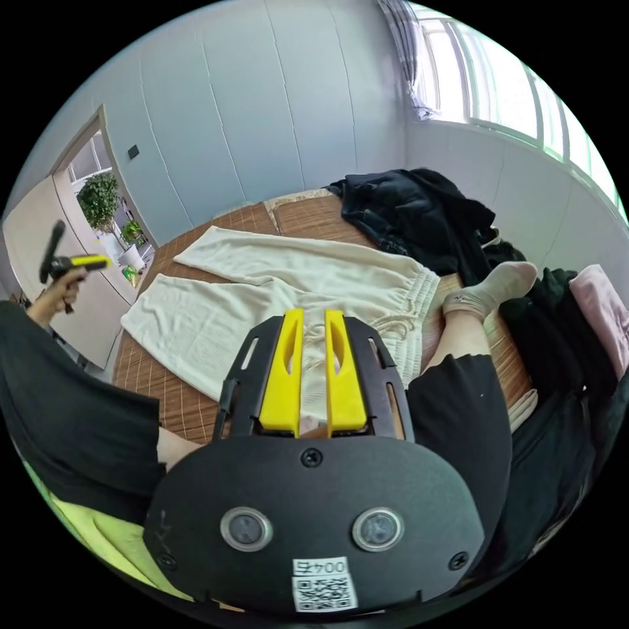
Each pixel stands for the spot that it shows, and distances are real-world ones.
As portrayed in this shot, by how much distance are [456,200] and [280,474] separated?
70.7cm

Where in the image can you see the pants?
(262, 289)

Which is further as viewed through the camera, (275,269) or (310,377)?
(275,269)

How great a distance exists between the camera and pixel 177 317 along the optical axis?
1.556 feet

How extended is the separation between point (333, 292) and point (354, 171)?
1.310 m

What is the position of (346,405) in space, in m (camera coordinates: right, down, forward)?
(0.011, 0.033, 0.066)

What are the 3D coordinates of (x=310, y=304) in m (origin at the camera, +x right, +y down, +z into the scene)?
(-0.013, -0.036, 0.413)

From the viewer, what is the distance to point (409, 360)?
1.036ft

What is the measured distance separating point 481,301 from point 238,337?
1.771 feet

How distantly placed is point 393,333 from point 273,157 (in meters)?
1.388

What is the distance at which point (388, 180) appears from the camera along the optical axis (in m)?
0.574

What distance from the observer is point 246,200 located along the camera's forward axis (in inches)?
45.43

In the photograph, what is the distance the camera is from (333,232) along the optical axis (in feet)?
2.026

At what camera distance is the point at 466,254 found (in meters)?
0.416

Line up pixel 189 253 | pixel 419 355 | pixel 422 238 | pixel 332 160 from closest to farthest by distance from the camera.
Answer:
pixel 419 355, pixel 422 238, pixel 189 253, pixel 332 160

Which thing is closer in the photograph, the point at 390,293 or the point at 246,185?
the point at 390,293

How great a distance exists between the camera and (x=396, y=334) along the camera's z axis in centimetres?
35.5

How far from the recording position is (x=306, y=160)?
3.350 ft
